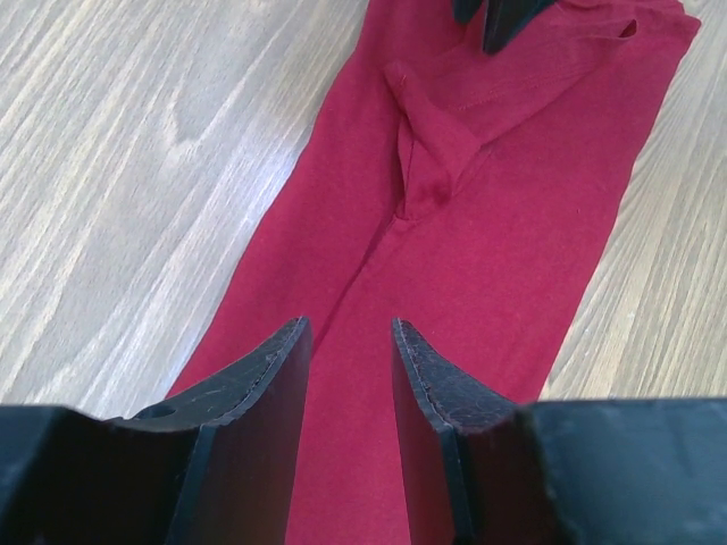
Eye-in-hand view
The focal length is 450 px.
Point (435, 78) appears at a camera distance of twenty-eight centimetres.
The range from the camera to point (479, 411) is seven centimetres.
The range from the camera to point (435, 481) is six centimetres.
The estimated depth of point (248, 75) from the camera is twenty-seven centimetres.
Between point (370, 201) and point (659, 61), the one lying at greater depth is point (659, 61).
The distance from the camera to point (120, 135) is twenty-six centimetres.
